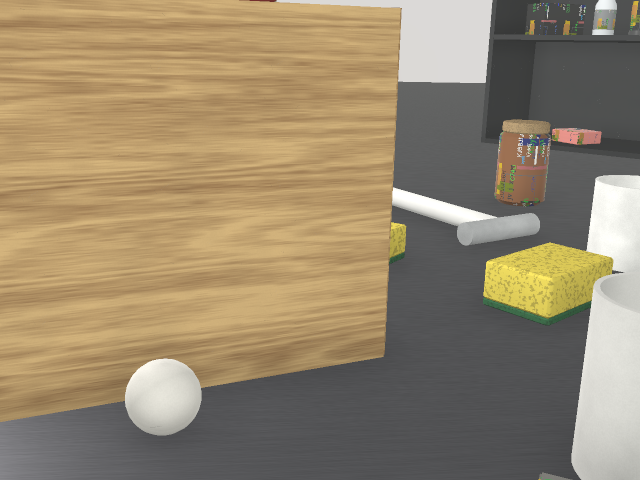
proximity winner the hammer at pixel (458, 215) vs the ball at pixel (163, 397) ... the ball
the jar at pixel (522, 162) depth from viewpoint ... 1002 millimeters
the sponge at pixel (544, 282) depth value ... 569 millimeters
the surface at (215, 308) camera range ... 447 millimeters
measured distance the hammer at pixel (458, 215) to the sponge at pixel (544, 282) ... 314 millimeters
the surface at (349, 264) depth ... 479 millimeters
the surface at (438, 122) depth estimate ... 2211 millimeters
